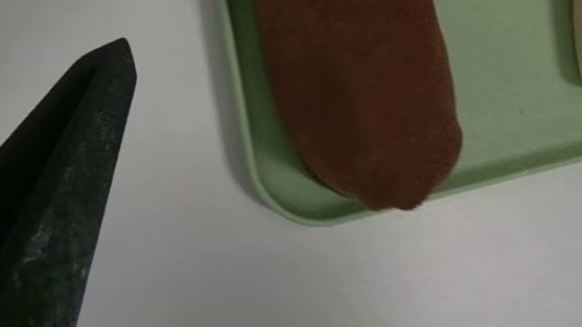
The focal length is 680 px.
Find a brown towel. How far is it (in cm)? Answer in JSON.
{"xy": [347, 20], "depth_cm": 25.0}
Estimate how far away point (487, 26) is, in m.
0.33
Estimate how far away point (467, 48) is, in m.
0.33
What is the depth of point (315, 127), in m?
0.27
